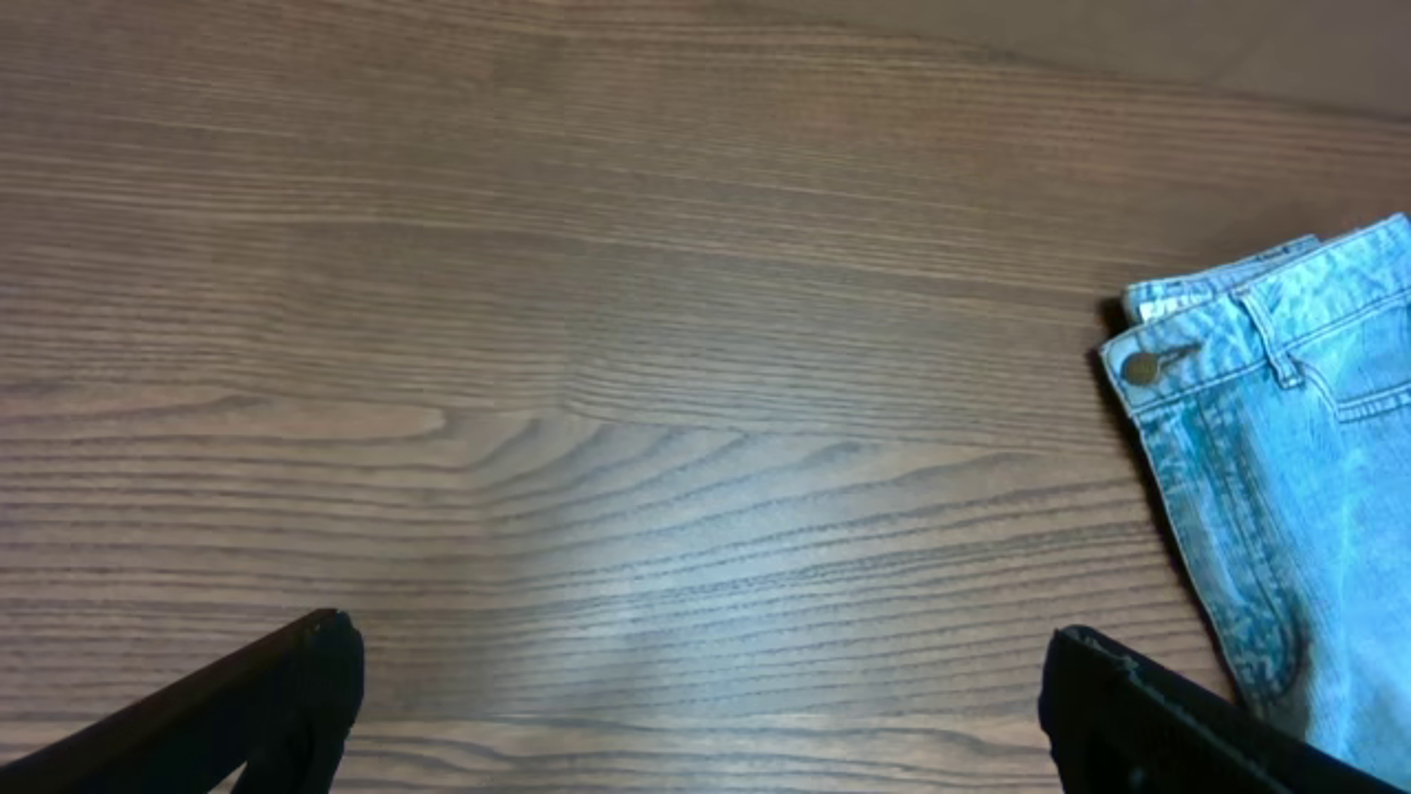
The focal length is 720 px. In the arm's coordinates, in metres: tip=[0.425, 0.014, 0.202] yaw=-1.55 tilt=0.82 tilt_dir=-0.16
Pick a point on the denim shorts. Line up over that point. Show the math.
Denim shorts: pixel (1257, 365)
Going straight down, the gripper lands at: (604, 652)
Gap right in the image ≈ 0.313 m
Gap up in the image ≈ 0.139 m
Image right, in the arm's axes = (cos(yaw), sin(yaw)) = (cos(-1.55), sin(-1.55)) = (0.021, -1.000)
Image up, in the arm's axes = (-sin(yaw), cos(yaw)) = (1.000, 0.021)
Move = gap right × image right + gap up × image up = 0.313 × (0.021, -1.000) + 0.139 × (1.000, 0.021) = (0.146, -0.310) m
Goal = tip + move = (0.425, 0.014) + (0.146, -0.310) = (0.571, -0.296) m
Length of the move = √(0.146² + (-0.310)²) = 0.343 m
Already lined up (within 0.02 m)? 0.343 ≥ 0.02, so no
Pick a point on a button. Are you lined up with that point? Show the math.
Button: pixel (1143, 365)
Going straight down, the gripper lands at: (604, 652)
Gap right in the image ≈ 0.263 m
Gap up in the image ≈ 0.142 m
Image right, in the arm's axes = (cos(yaw), sin(yaw)) = (cos(-1.55), sin(-1.55)) = (0.021, -1.000)
Image up, in the arm's axes = (-sin(yaw), cos(yaw)) = (1.000, 0.021)
Move = gap right × image right + gap up × image up = 0.263 × (0.021, -1.000) + 0.142 × (1.000, 0.021) = (0.148, -0.260) m
Goal = tip + move = (0.425, 0.014) + (0.148, -0.260) = (0.573, -0.246) m
Length of the move = √(0.148² + (-0.260)²) = 0.299 m
Lined up (within 0.02 m)? 0.299 ≥ 0.02, so no
